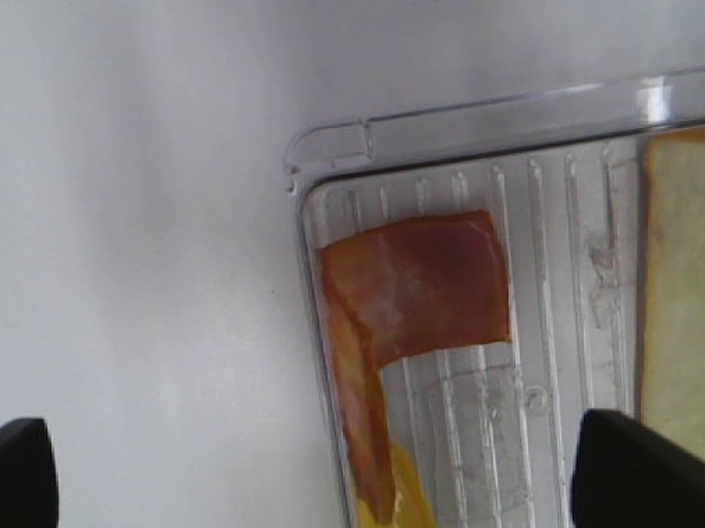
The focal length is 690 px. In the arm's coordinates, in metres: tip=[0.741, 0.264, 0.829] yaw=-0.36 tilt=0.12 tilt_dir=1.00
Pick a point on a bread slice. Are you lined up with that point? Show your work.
Bread slice: at (701, 371)
Going straight down, the gripper lands at: (300, 309)
Offset right in the picture ≈ 0.110 m
Offset up in the picture ≈ -0.007 m
Picture right, in the arm's axes = (cos(yaw), sin(yaw)) = (cos(-0.36), sin(-0.36)) = (0.936, -0.352)
Picture up, in the arm's axes = (-sin(yaw), cos(yaw)) = (0.352, 0.936)
Move = offset right * picture right + offset up * picture up = 0.110 * (0.936, -0.352) + (-0.007) * (0.352, 0.936) = (0.100, -0.045) m
Goal = tip + move = (0.741, 0.264) + (0.100, -0.045) = (0.841, 0.219) m
Distance to move = sqrt(0.100^2 + (-0.045)^2) = 0.110 m
Lined up (within 0.02 m)? 0.110 >= 0.02, so no
